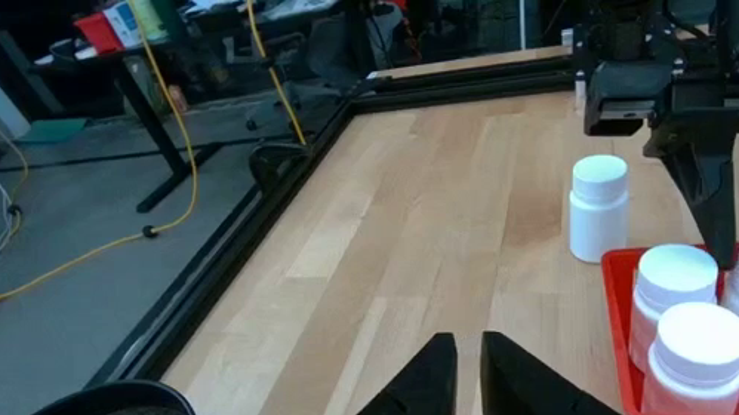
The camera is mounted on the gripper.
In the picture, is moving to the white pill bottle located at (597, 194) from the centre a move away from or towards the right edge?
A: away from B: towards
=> B
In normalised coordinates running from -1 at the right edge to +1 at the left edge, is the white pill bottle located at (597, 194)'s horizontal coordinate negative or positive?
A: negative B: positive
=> A
